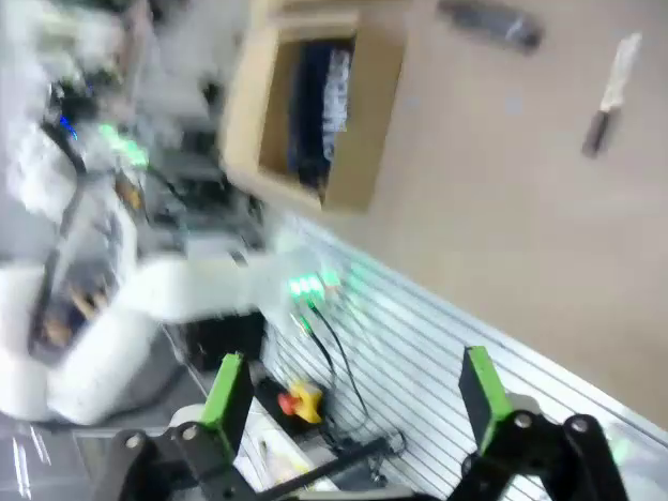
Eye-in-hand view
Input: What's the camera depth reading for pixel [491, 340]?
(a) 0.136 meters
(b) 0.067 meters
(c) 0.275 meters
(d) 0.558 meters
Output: d
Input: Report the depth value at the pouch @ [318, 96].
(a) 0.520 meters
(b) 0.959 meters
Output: a
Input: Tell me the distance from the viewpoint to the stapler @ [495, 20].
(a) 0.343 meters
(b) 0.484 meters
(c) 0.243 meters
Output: a
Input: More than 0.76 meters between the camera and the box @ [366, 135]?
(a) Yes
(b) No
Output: b
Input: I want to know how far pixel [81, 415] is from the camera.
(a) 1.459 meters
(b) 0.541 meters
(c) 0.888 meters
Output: b
